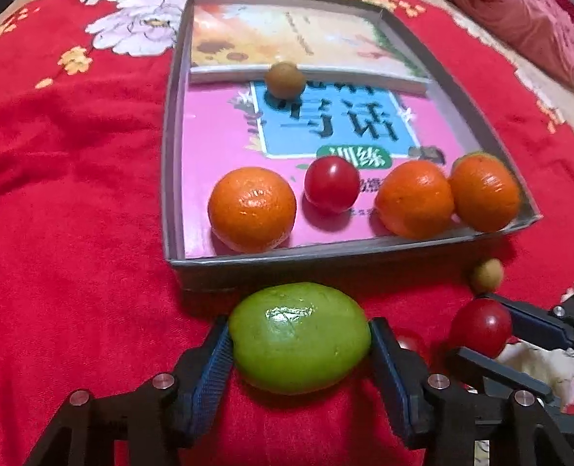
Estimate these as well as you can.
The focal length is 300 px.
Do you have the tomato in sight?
yes
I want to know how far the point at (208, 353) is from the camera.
around 90 mm
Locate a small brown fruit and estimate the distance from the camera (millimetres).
(284, 79), 175 mm
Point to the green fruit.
(300, 337)
